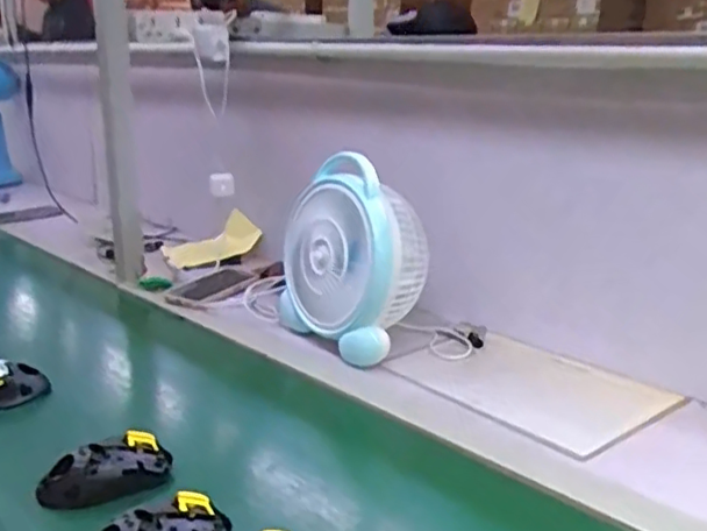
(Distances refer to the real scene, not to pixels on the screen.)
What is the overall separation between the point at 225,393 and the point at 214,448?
0.341 ft

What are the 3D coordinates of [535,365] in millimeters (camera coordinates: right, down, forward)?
(241, 132, 979)

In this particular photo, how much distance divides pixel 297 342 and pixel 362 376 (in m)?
0.13

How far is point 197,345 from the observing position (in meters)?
1.16

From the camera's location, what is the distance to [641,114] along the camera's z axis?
33.13 inches

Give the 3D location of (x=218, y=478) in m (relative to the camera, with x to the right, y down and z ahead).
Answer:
(-0.222, 0.348, 1.213)

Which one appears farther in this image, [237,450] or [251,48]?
[251,48]

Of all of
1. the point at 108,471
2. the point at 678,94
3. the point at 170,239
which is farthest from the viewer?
the point at 170,239

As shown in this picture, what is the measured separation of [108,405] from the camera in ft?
3.77

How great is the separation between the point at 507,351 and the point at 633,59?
41.5 cm

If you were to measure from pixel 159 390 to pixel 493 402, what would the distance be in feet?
1.82

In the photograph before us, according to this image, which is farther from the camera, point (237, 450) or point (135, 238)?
point (135, 238)

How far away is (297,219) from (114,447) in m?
0.45

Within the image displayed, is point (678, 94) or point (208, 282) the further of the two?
point (208, 282)

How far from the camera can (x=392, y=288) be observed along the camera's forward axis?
94.5cm

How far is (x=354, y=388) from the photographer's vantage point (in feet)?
3.33

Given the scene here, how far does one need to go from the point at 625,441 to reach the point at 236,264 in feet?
2.83

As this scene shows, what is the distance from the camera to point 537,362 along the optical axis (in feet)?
3.23

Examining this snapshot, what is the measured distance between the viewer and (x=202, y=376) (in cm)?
117.0

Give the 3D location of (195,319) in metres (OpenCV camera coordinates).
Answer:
(-0.248, 0.085, 1.163)

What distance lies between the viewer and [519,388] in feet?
3.04

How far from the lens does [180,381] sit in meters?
1.18

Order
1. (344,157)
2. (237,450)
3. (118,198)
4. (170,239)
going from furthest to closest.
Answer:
(170,239) → (118,198) → (237,450) → (344,157)
